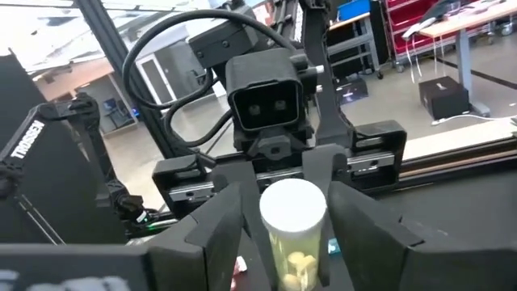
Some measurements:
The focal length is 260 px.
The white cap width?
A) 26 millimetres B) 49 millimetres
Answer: A
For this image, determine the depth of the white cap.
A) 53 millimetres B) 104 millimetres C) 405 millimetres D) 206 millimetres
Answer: B
